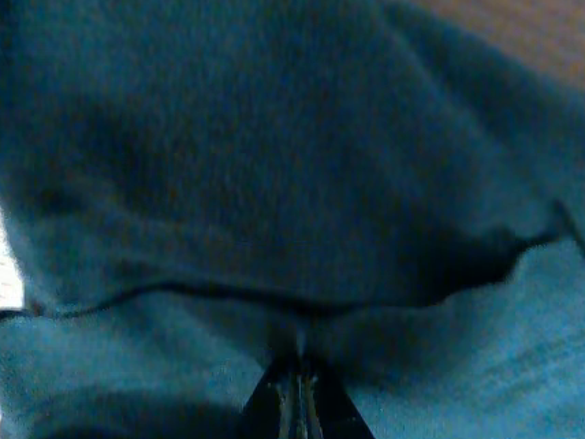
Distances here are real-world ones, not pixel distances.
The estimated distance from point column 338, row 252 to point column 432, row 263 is 20 mm.
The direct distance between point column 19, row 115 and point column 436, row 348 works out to 97 mm.
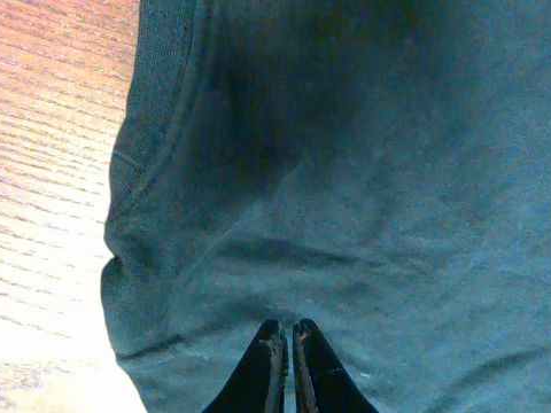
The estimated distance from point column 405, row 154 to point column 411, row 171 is 7 mm.
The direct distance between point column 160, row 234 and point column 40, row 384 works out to 87 mm.
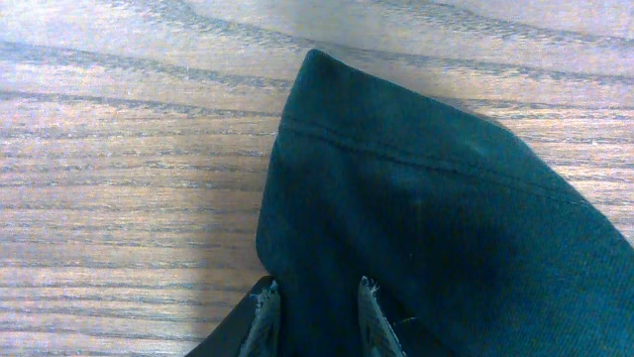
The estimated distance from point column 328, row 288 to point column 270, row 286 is 17 mm.
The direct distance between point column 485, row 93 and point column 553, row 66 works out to 24 mm.
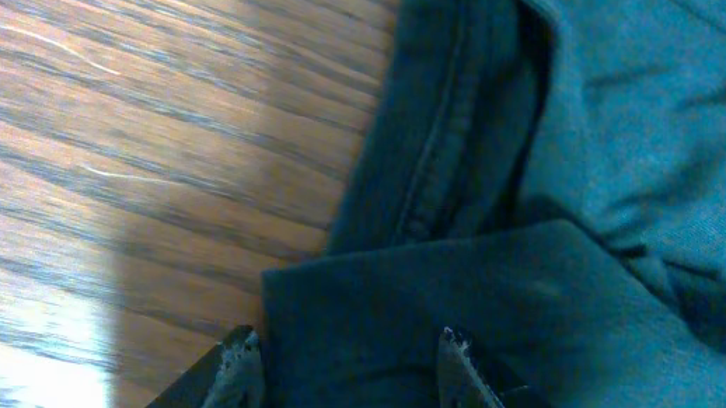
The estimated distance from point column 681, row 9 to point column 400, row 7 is 80 mm.
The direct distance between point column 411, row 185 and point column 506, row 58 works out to 39 mm.
